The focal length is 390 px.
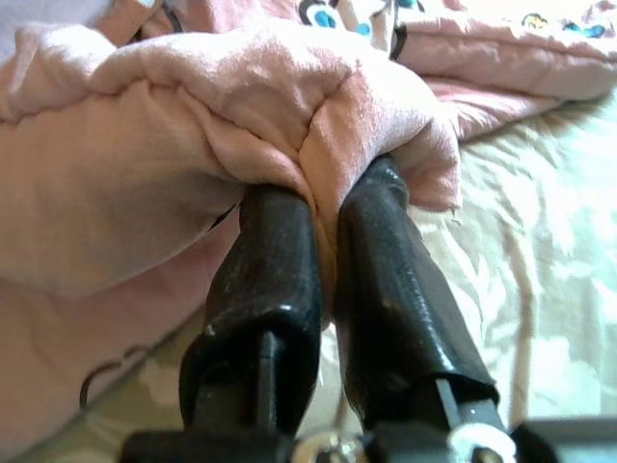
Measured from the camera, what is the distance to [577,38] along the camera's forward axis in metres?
0.400

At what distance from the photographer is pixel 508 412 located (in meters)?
0.298

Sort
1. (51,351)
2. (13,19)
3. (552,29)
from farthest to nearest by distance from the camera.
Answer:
(552,29) → (13,19) → (51,351)

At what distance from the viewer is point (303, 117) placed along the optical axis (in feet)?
0.252

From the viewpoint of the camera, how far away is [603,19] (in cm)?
49.7

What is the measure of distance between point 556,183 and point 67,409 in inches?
18.84

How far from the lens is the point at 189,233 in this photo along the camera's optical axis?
10.5cm

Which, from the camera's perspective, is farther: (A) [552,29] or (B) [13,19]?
(A) [552,29]

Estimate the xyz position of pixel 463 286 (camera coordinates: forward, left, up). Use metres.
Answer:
(0.340, -0.141, -0.053)

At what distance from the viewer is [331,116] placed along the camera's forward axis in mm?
75

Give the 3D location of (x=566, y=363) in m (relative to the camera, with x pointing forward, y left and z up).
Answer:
(0.323, -0.224, -0.115)

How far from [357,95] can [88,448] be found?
0.950ft

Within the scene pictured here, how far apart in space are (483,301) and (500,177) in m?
0.141

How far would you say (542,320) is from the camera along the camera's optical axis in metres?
0.337

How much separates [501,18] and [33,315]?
0.581 metres

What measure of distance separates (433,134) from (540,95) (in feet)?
1.399

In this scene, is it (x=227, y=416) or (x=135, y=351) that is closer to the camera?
(x=227, y=416)

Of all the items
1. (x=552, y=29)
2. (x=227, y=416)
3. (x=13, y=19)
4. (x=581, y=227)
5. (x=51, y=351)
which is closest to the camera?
(x=227, y=416)

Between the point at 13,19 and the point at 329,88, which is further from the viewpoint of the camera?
the point at 13,19

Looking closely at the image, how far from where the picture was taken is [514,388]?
30.6cm

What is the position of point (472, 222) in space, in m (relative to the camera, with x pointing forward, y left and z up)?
(0.370, -0.163, 0.006)

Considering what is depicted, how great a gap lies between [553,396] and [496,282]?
100mm

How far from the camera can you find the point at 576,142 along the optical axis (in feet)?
1.438
